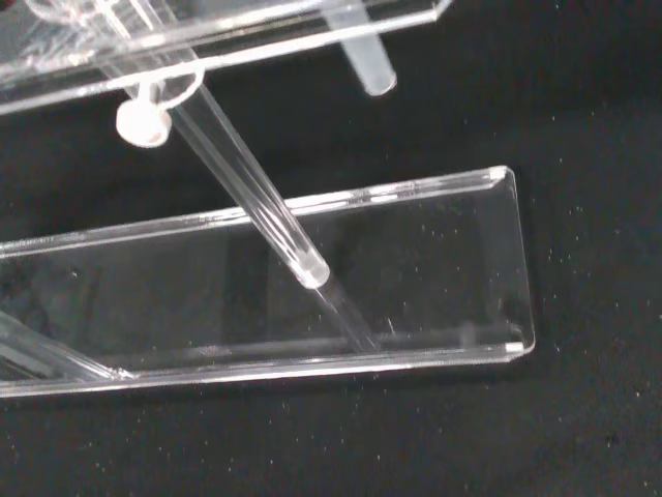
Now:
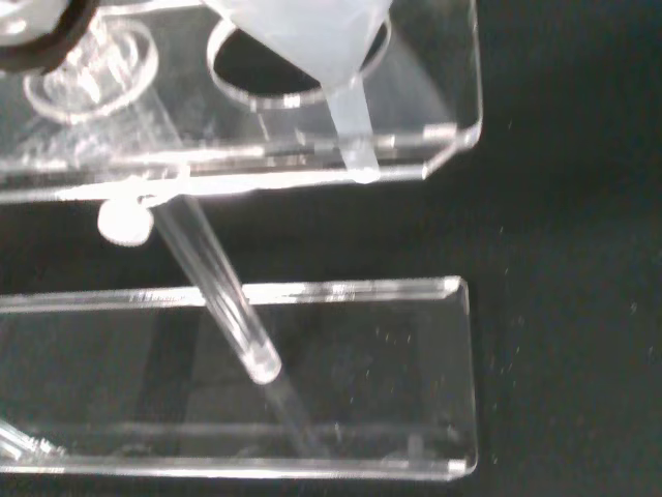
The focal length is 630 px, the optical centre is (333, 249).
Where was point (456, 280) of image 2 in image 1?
[502, 169]
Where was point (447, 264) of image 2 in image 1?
[494, 157]
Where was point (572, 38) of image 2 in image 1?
out of view
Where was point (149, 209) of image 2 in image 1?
[166, 111]
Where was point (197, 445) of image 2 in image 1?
[257, 353]
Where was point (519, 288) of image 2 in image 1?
[571, 169]
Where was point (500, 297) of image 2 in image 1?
[550, 181]
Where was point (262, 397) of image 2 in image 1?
[313, 302]
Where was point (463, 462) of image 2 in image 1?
[521, 343]
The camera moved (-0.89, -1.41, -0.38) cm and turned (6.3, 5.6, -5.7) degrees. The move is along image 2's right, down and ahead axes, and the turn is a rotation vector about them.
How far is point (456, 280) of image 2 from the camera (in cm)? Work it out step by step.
In image 1: (502, 169)
Lens distortion: small
Without the rotation = (502, 169) rotated by (-6.3, -5.6, 5.7) degrees = (440, 253)
Parallax in y = 253 - 280 = -27 px
Pixels from centre = 253 - 249 = 4 px
Depth = (focal length * move down - pixels from centre * move ahead) / parallax = (630 * (-1.41) - 4 * (-0.38)) / (-27) = (-888.3 - (-1.52)) / (-27) = -886.78 / (-27) = 32.8 cm
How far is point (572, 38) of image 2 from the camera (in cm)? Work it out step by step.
In image 1: out of view, so can't triangulate
Depth by eye ~ 42.4 cm
